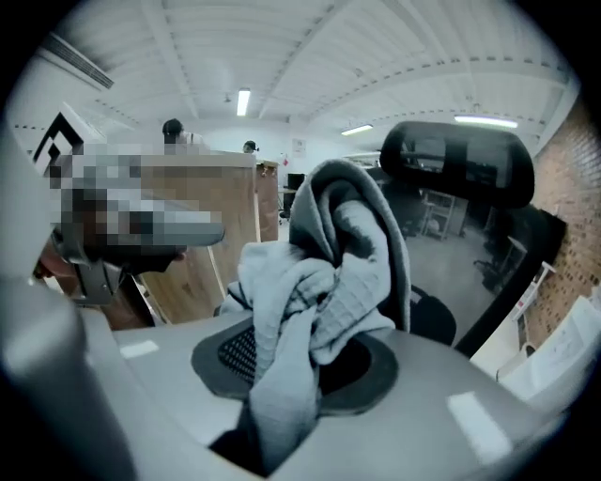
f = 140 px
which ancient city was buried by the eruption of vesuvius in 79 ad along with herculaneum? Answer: pompeii
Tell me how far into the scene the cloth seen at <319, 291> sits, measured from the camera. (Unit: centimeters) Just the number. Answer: 7.5
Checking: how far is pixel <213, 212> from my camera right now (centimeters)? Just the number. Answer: 60.4
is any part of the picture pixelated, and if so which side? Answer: yes, the left side
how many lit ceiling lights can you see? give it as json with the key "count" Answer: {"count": 3}
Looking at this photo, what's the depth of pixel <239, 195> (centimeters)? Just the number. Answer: 69.3
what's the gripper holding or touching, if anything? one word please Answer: cloth
